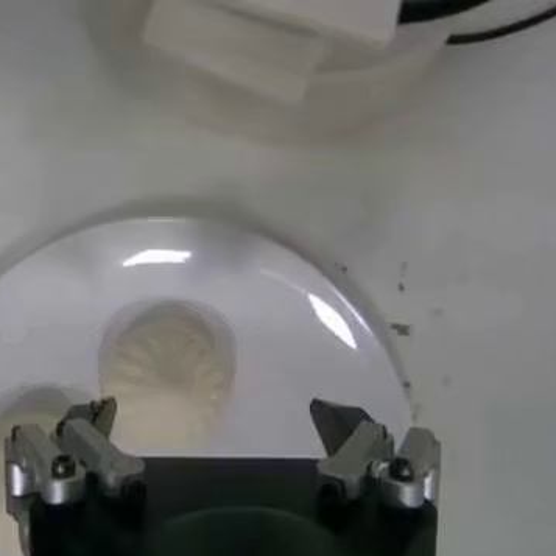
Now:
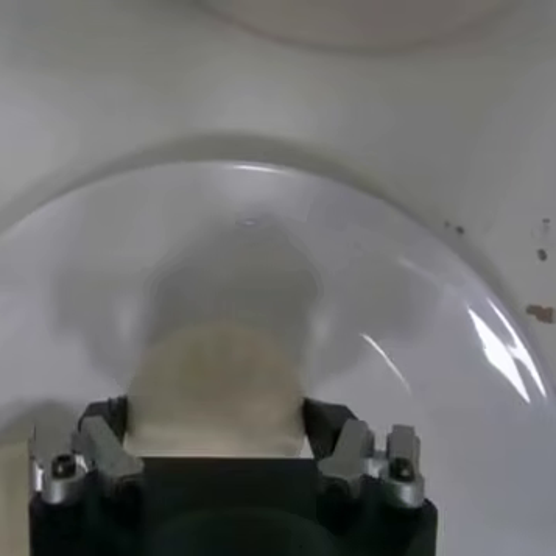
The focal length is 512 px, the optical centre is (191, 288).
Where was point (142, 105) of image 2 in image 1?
[116, 174]
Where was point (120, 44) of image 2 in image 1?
[101, 129]
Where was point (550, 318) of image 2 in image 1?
[407, 332]
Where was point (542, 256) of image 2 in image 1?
[401, 288]
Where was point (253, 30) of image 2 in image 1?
[198, 123]
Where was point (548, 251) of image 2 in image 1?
[405, 285]
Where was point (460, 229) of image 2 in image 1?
[344, 268]
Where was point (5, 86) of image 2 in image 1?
[14, 157]
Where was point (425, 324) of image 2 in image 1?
[317, 335]
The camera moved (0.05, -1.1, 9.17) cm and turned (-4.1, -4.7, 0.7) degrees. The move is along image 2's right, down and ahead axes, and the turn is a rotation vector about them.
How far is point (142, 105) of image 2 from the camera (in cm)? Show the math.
Match in image 1: (116, 174)
Lens distortion: small
Corrected for the turn = (116, 174) rotated by (4.1, 4.7, -0.7) degrees = (156, 137)
Disparity in y = 137 - 105 = 32 px
Pixels from centre = 137 - 288 = -151 px
Depth = (focal length * move down - pixels from centre * move ahead) / disparity = (512 * (-1.1) - (-151) * 9.17) / 32 = (-563.2 - (-1384.67)) / 32 = 821.47 / 32 = 25.7 cm
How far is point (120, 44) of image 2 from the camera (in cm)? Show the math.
Match in image 1: (101, 129)
Lens distortion: small
Corrected for the turn = (101, 129) rotated by (4.1, 4.7, -0.7) degrees = (140, 91)
Disparity in y = 91 - 44 = 47 px
Pixels from centre = 91 - 288 = -197 px
Depth = (focal length * move down - pixels from centre * move ahead) / disparity = (512 * (-1.1) - (-197) * 9.17) / 47 = (-563.2 - (-1806.49)) / 47 = 1243.29 / 47 = 26.5 cm
